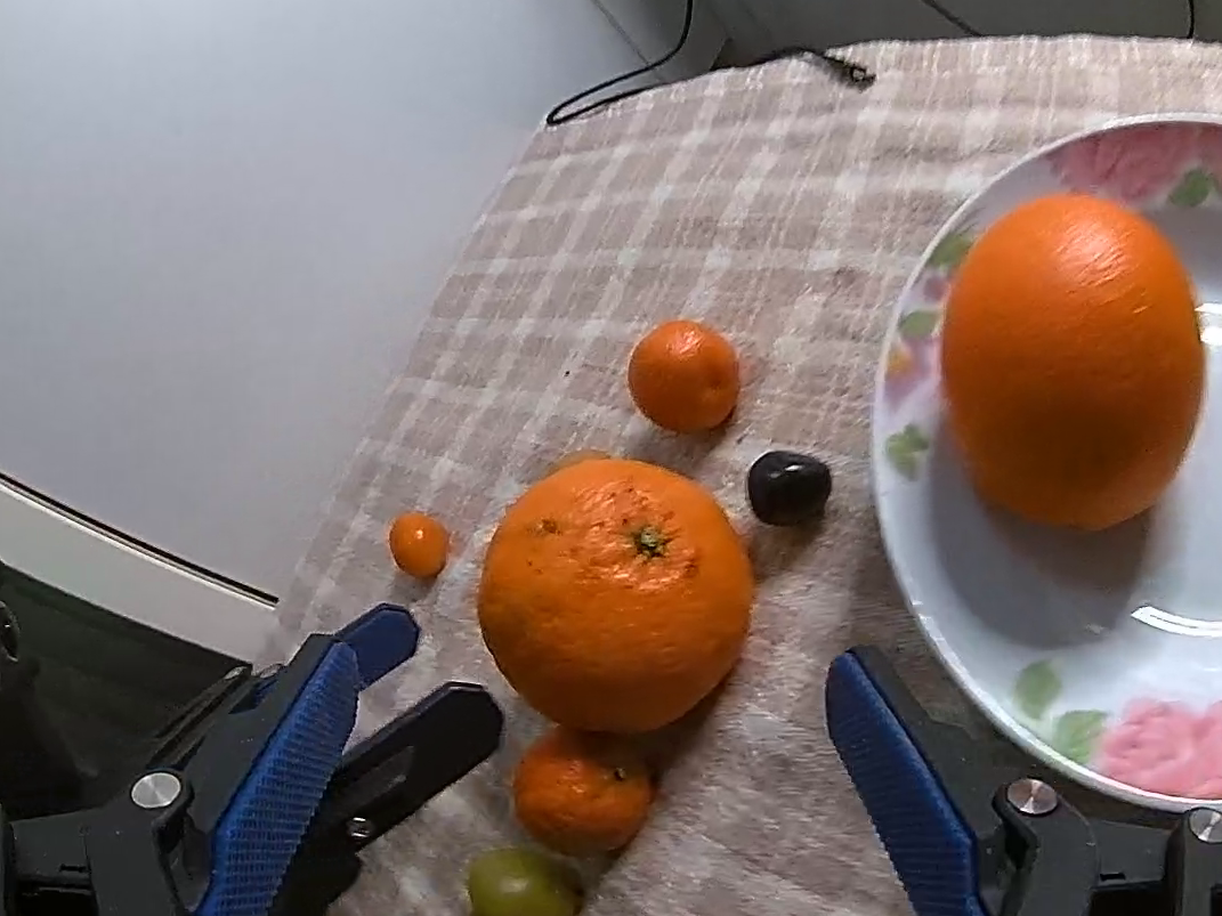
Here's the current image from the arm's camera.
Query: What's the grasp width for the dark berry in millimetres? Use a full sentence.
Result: The real width of the dark berry is roughly 23 mm.
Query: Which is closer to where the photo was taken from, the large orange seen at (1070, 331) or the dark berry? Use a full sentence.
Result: Weighing the large orange seen at (1070, 331) against the dark berry for camera distance, the nearer is the large orange.
